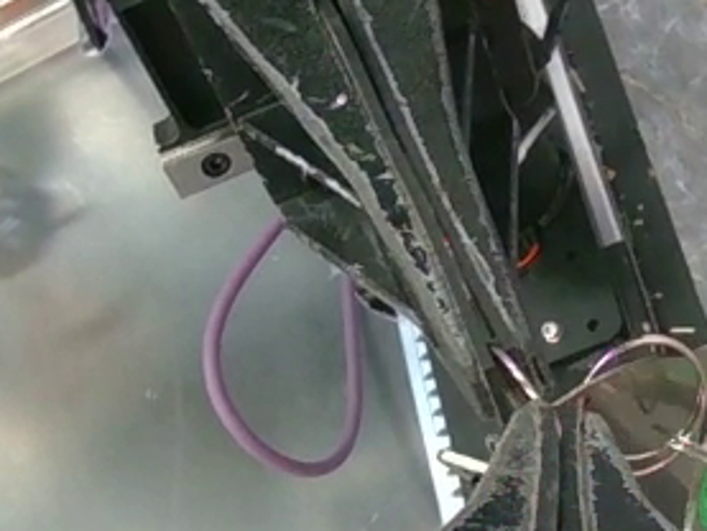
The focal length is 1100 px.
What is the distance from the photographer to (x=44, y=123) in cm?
79.3

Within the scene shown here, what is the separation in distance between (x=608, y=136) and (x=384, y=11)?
42.1cm

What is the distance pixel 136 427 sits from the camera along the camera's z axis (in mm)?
657

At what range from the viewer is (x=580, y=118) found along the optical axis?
58.3cm

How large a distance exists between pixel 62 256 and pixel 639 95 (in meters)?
0.377

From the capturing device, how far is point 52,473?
67.7cm

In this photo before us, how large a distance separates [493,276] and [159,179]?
1.864 feet

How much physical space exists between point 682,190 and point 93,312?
1.201ft

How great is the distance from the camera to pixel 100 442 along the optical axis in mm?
666

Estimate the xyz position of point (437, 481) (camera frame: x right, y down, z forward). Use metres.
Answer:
(0.043, 0.108, 0.549)

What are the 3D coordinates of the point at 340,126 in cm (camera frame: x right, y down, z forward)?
(-0.1, -2.2, 17.6)

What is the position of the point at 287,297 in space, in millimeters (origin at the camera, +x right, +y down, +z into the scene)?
(-34, 18, 637)

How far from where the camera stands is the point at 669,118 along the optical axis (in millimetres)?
557

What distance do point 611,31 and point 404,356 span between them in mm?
210

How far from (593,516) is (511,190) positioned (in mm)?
114

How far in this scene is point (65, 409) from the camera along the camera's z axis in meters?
0.689

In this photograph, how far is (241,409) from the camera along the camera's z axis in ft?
2.050

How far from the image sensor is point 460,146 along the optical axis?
6.91 inches
